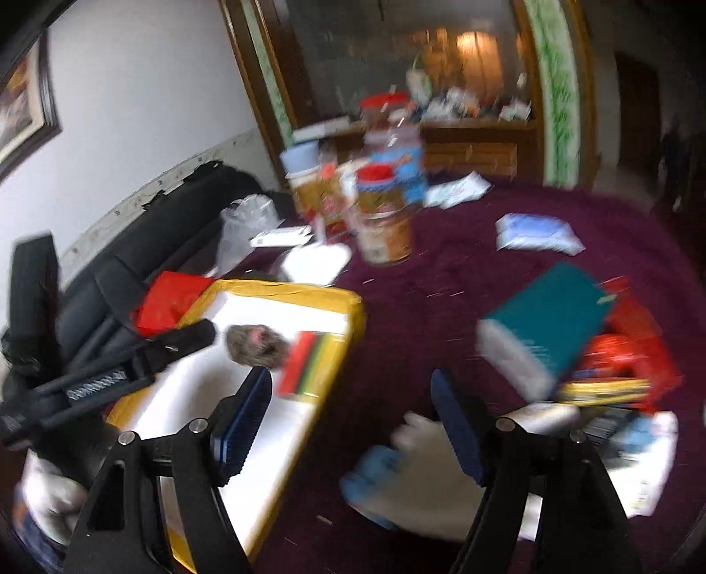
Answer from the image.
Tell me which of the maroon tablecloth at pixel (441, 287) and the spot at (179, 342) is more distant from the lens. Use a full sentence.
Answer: Of the maroon tablecloth at pixel (441, 287) and the spot at (179, 342), the more remote from the camera is the maroon tablecloth at pixel (441, 287).
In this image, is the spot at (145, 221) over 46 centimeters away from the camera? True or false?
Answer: true
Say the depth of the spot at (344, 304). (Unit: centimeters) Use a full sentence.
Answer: From where the picture was taken, the spot at (344, 304) is about 30.1 centimeters away.
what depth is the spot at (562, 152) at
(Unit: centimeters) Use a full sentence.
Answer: Looking through the camera, the spot at (562, 152) is about 83.4 centimeters away.
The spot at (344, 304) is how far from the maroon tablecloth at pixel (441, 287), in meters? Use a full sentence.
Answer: Taking depth into account, the maroon tablecloth at pixel (441, 287) and the spot at (344, 304) are 0.126 meters apart.
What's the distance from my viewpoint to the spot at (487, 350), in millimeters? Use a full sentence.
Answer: In this image, the depth of the spot at (487, 350) is roughly 231 millimeters.
